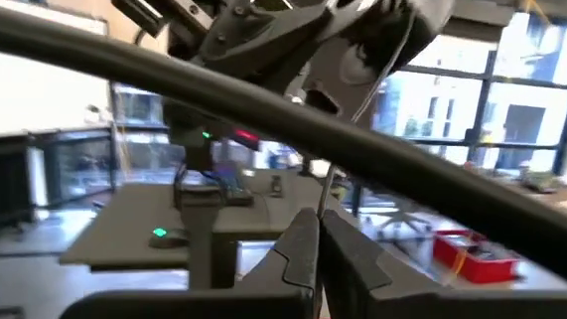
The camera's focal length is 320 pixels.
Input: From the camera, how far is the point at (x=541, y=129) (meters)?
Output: 4.01 meters.
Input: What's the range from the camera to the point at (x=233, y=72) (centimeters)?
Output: 20 centimeters.
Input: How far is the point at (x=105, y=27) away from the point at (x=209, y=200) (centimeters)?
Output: 267 centimeters.
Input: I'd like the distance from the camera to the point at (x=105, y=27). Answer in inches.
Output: 103 inches.
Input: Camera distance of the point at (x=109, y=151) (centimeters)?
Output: 289 centimeters.
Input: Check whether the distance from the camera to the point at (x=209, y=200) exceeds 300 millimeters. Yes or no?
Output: Yes.
